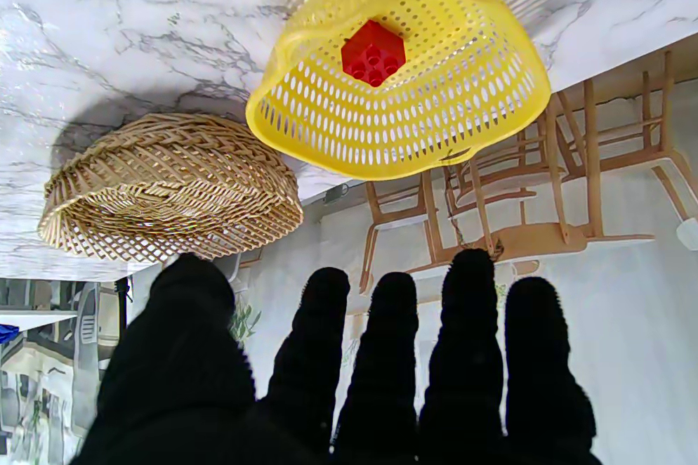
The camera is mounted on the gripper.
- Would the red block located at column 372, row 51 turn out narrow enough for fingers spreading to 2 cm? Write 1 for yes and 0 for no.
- 0
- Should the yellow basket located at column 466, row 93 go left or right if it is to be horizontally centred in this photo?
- left
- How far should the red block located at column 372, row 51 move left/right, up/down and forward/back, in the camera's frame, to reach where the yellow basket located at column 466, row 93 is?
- right: 7.2 cm, down: 1.1 cm, forward: 4.0 cm
